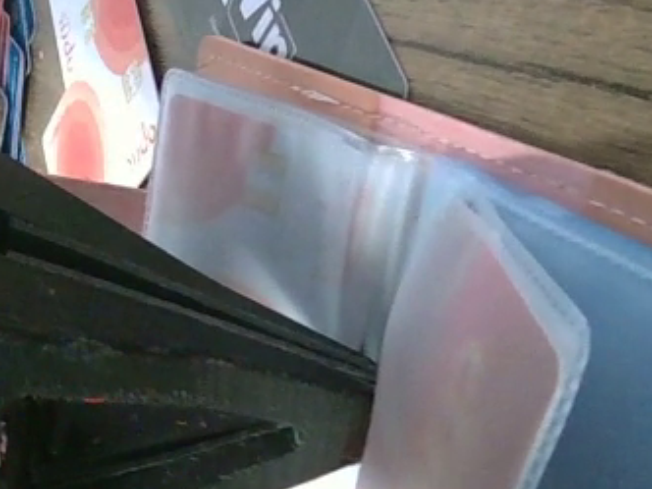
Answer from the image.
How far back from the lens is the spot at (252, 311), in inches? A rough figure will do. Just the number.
5

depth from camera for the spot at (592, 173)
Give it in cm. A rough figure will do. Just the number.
10

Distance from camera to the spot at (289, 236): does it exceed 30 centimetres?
no

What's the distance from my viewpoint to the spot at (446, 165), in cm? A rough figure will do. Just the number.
12

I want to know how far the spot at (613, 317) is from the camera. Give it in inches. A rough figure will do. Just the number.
4

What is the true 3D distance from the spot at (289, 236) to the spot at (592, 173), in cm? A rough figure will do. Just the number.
6

